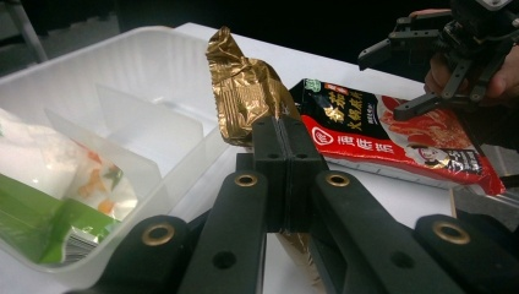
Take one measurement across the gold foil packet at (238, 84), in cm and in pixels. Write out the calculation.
Physical span ~ 3.3 cm
Edge pixels: (215, 98), (270, 66)
Span in the image = sqrt((270 - 215)**2 + (98 - 66)**2) = 64 px
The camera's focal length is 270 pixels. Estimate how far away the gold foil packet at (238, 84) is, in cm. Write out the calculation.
Depth = focal length * physical span / span in the image = 270 * 3.3 / 64 = 13.9 cm
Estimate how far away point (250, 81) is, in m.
0.14
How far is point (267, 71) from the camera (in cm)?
13.7
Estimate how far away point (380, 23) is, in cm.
77.8
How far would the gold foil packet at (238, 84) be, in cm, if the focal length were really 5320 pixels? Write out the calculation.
Depth = focal length * physical span / span in the image = 5320 * 3.3 / 64 = 274.3 cm
